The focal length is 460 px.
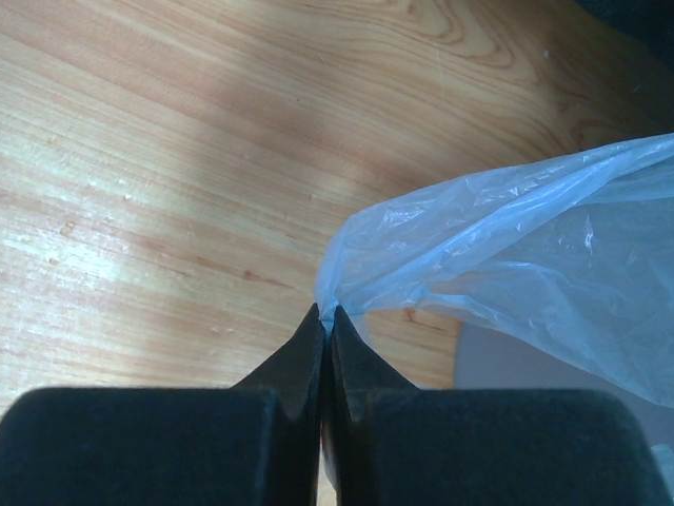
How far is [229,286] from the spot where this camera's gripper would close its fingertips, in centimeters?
4.8

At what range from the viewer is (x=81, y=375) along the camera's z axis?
160 mm

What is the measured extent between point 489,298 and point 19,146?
0.198m

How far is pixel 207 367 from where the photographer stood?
17.6 cm

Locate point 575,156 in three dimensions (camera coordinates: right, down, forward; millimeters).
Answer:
(108, -44, 207)

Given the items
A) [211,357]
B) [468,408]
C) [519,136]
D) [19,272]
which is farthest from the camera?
[519,136]

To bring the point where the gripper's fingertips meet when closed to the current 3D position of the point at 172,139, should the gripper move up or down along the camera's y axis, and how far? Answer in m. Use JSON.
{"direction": "up", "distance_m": 0.061}

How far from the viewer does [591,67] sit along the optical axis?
0.751ft

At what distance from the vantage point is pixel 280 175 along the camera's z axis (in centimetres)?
17.8

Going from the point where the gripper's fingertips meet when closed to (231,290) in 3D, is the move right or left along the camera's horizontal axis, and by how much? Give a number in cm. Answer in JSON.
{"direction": "left", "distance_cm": 3.8}

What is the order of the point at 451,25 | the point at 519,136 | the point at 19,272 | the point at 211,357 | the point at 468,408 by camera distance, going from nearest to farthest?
the point at 468,408
the point at 19,272
the point at 211,357
the point at 451,25
the point at 519,136

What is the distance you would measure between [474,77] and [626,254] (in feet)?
0.387

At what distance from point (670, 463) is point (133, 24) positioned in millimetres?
336

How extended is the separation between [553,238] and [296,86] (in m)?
0.140

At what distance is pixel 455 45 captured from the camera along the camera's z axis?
0.654 ft

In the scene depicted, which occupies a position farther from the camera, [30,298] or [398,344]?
[398,344]

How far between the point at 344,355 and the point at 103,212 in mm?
106

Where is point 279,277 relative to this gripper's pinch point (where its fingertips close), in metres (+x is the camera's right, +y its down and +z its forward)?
(-0.020, -0.010, 0.034)

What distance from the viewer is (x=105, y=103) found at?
0.153m

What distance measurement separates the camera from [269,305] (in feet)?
0.598

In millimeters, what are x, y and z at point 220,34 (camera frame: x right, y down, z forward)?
(-42, -79, 164)

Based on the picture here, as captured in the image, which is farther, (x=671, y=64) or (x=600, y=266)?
(x=600, y=266)

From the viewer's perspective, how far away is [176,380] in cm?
17.2

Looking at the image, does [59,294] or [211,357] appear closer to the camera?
[59,294]

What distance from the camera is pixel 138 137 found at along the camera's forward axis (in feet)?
0.517

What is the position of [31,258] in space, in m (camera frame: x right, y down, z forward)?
(-0.103, 0.002, 0.150)

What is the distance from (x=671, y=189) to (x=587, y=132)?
48 millimetres
